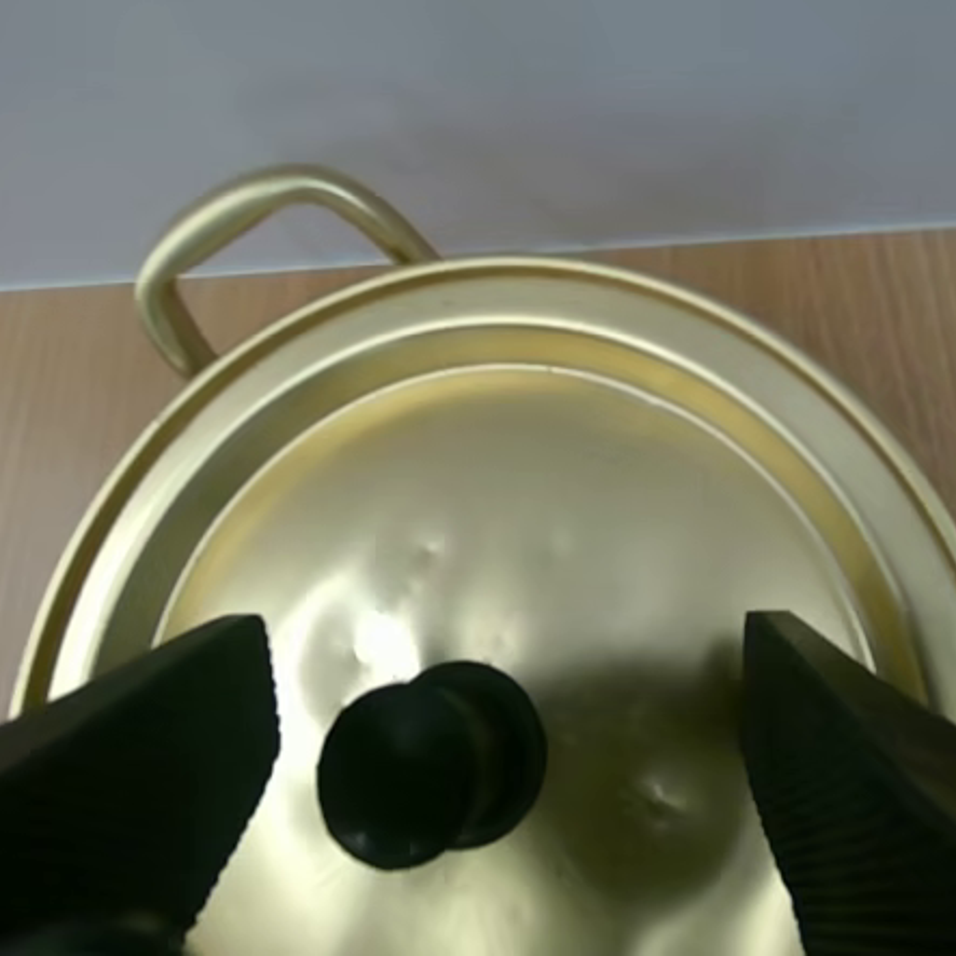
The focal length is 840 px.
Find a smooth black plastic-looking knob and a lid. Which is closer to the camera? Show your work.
Smooth black plastic-looking knob: pixel (434, 758), depth ~ 11.2 cm
Lid: pixel (542, 482), depth ~ 14.4 cm
Comparison: 11.2 < 14.4
Closer to the camera: smooth black plastic-looking knob
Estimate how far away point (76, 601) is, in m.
0.150
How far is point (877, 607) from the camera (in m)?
0.130
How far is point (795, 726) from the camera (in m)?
0.097
